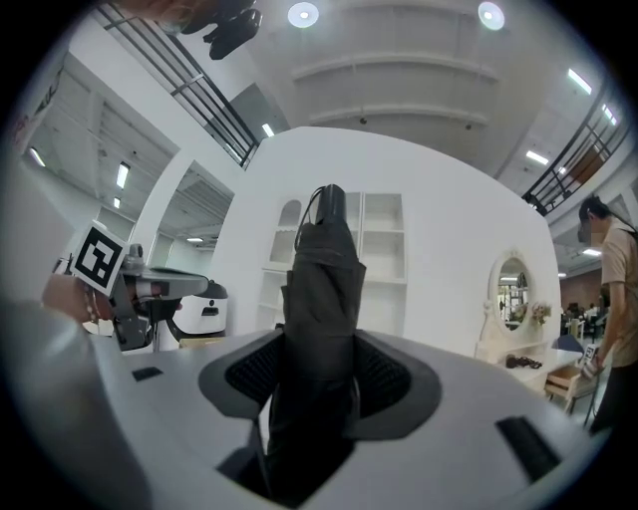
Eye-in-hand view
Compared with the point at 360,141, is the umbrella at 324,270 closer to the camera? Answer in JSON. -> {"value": true}
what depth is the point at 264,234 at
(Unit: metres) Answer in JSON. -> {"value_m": 1.480}
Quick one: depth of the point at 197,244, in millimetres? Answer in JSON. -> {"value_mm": 4916}
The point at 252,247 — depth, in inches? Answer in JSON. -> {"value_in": 58.4}
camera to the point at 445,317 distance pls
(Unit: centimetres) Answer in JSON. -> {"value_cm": 81.7}
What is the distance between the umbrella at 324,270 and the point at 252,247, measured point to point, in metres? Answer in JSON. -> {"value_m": 1.555}
